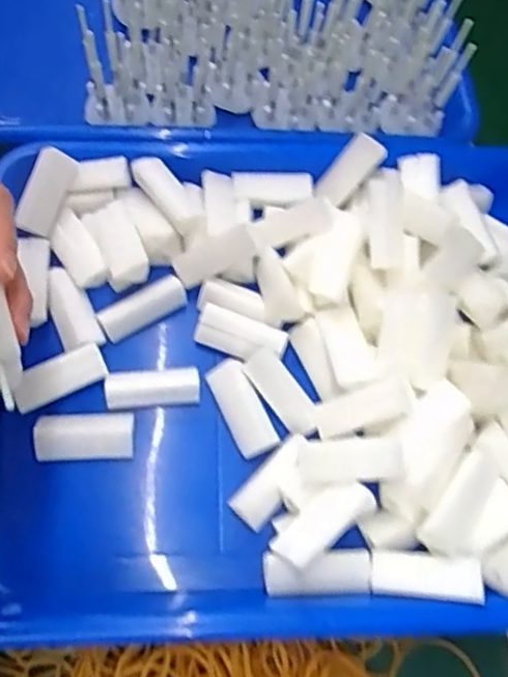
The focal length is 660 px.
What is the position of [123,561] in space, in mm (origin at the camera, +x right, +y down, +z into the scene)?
(-59, 100, 305)

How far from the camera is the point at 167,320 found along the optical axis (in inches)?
13.89

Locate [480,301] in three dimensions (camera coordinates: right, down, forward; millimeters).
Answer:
(109, -18, 324)

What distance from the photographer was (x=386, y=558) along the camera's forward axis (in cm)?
30.2

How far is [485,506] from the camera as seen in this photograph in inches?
11.89

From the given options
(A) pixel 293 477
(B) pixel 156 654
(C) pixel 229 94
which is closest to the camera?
(B) pixel 156 654

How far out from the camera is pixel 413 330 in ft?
1.061

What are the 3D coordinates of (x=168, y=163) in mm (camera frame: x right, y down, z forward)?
(-48, -98, 364)

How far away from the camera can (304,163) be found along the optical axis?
1.226ft

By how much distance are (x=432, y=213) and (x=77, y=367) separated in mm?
196

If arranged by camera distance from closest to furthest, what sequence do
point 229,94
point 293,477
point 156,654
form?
point 156,654 < point 293,477 < point 229,94

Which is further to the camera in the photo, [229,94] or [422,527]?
[229,94]

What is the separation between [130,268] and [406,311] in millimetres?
138

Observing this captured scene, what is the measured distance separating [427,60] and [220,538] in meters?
0.313

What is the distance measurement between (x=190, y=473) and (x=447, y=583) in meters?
0.124

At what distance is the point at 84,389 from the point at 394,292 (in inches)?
6.24

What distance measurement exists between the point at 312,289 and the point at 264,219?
52mm

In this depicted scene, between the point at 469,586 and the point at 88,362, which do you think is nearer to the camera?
the point at 469,586

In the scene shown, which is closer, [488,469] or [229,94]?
[488,469]

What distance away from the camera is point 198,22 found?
41.2 centimetres

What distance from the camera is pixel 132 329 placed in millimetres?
347

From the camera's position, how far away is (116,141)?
0.365m

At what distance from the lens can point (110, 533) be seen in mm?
310
